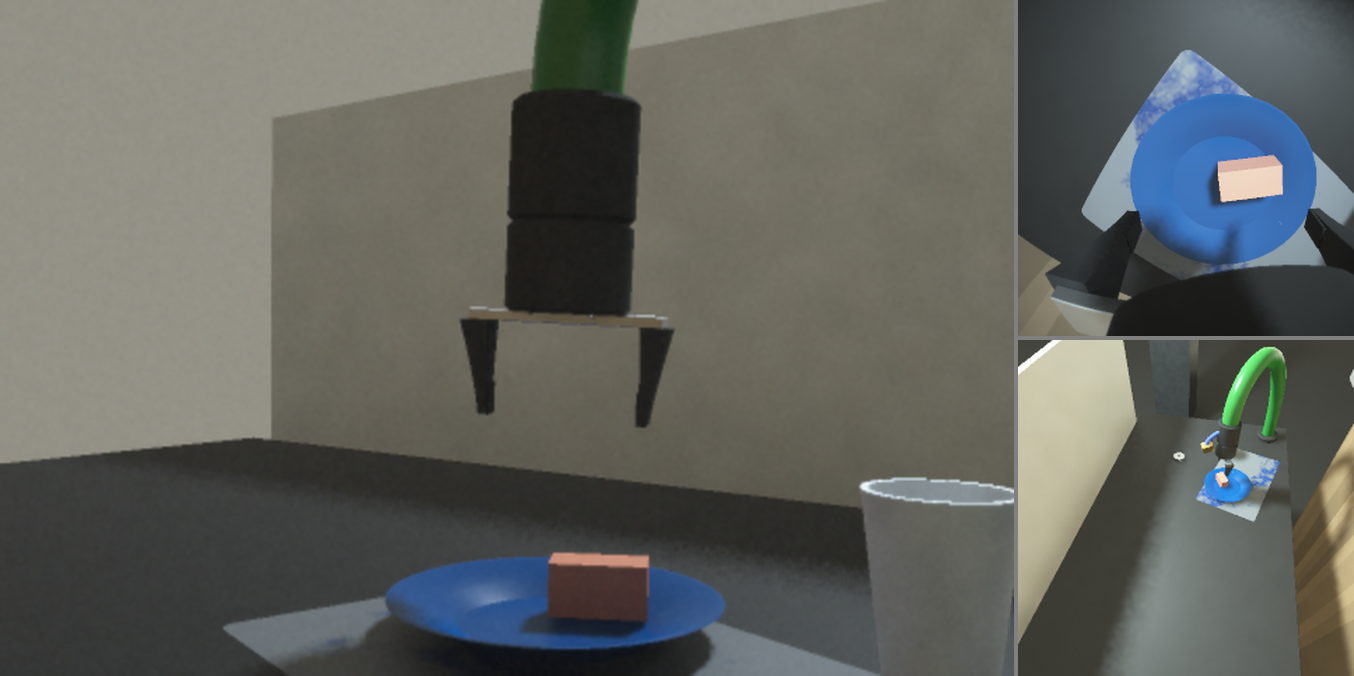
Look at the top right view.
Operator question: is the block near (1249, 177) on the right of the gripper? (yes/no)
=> yes
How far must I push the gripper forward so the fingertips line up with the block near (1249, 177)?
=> Looks like 7 centimeters.
